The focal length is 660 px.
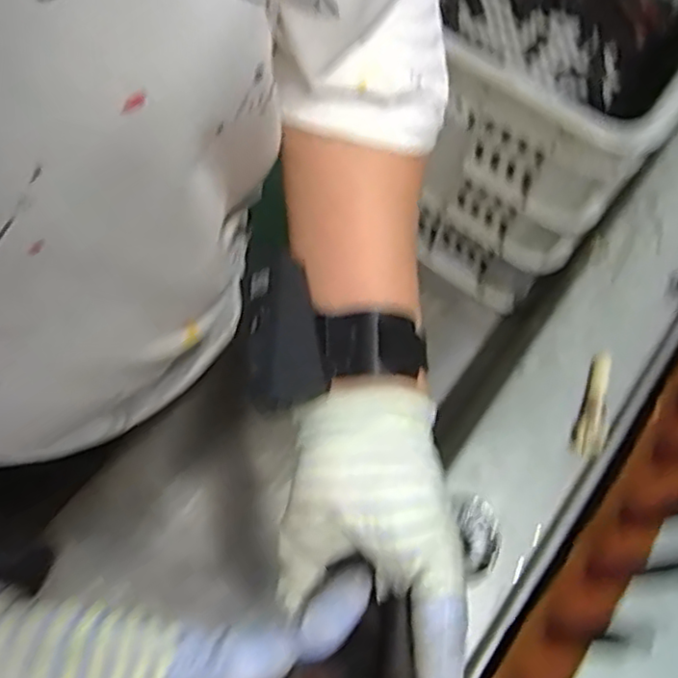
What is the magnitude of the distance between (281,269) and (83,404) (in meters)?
0.126

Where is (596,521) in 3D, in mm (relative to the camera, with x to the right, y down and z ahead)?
(189, 136, 484)

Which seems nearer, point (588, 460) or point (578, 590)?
point (578, 590)

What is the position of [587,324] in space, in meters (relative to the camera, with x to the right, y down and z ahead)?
(0.212, -0.010, 0.574)

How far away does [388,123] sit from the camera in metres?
0.329

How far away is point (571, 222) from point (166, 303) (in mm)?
423

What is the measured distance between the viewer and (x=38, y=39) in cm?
18.3

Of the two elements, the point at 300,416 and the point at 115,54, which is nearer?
the point at 115,54

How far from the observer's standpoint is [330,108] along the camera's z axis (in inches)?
12.96

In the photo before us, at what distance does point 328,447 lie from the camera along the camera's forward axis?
305 millimetres

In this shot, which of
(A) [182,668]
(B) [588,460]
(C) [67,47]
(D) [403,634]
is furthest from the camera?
(B) [588,460]

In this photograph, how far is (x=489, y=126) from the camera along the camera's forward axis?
580mm

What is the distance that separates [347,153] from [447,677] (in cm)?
24.5

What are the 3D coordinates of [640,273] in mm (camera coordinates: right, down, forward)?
(263, -54, 592)

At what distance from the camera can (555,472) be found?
52.8 cm

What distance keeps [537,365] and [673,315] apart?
122 mm

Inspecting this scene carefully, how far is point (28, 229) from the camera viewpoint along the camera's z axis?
0.218 metres

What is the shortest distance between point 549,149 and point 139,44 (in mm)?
417

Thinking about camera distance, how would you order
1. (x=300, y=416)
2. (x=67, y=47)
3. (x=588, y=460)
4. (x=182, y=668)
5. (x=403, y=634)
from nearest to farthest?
1. (x=67, y=47)
2. (x=182, y=668)
3. (x=403, y=634)
4. (x=300, y=416)
5. (x=588, y=460)

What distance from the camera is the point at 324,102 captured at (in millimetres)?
329

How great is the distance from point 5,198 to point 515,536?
436mm

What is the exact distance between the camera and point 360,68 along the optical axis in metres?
0.319

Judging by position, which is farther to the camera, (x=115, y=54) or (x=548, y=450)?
(x=548, y=450)
